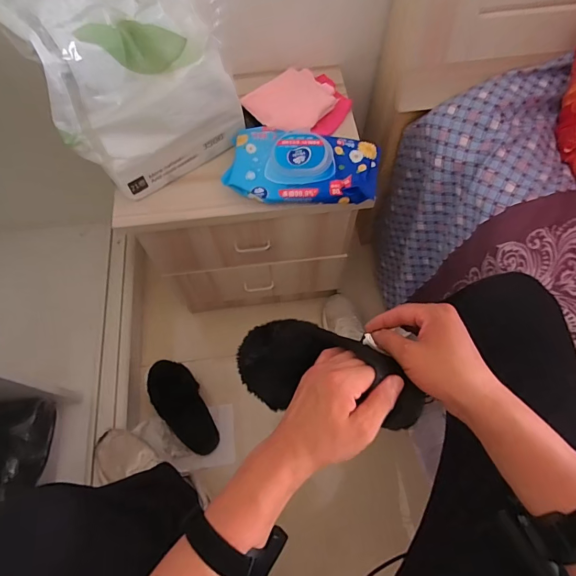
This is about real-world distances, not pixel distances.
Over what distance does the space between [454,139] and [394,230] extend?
274 millimetres

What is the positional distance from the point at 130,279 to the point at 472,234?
809mm

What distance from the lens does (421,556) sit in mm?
442

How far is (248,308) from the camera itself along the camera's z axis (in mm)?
1064

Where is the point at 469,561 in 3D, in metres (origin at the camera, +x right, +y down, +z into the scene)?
(0.200, 0.301, 0.429)

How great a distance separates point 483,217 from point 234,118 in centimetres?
43.8

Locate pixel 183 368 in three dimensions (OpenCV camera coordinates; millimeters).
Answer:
(-250, 192, 928)

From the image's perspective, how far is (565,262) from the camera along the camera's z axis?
54.7cm

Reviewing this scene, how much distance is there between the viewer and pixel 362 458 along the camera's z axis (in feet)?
2.995

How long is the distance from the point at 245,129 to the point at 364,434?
54.8 cm

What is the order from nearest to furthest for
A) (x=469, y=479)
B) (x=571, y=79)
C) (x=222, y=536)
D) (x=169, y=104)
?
(x=222, y=536) → (x=469, y=479) → (x=169, y=104) → (x=571, y=79)

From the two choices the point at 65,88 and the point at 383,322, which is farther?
the point at 65,88

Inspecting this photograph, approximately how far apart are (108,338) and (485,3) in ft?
3.245

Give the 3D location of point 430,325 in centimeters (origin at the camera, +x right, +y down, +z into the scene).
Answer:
(13.7, 3.7, 37.7)

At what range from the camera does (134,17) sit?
52.7 cm

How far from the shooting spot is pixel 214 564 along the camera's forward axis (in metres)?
0.314

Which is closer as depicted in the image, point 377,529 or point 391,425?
point 391,425

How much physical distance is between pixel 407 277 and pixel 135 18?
0.661 meters

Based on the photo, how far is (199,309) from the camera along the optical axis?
3.311ft

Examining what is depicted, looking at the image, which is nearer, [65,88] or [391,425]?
[391,425]

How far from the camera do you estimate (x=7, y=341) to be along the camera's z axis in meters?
0.900

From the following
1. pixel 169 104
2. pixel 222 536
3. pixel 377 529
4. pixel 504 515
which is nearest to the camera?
pixel 222 536

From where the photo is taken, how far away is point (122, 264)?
104.2 centimetres
